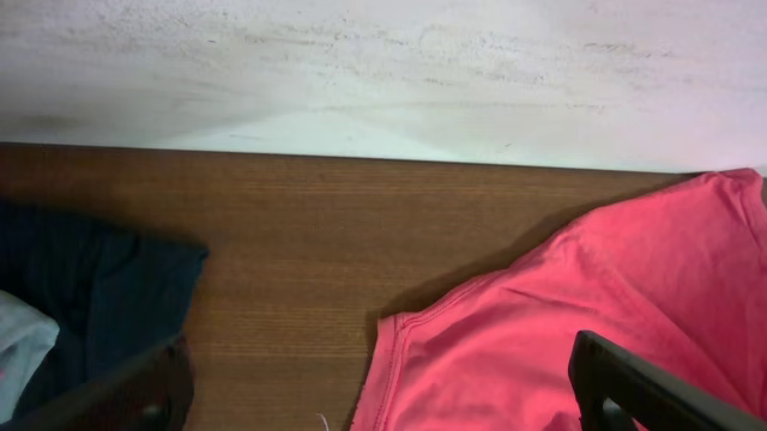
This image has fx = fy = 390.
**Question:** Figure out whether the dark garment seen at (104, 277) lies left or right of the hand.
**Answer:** left

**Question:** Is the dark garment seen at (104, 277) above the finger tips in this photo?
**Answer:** yes

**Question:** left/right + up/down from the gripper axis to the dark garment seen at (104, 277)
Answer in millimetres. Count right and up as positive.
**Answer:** -157, -55

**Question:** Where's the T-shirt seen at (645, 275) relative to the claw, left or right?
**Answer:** right

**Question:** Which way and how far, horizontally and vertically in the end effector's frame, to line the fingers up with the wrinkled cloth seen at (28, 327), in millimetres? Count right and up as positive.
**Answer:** -181, -65

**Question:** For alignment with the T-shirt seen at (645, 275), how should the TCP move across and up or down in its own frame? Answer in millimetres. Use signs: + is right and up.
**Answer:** 213, -110

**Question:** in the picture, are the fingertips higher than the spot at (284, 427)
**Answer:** yes

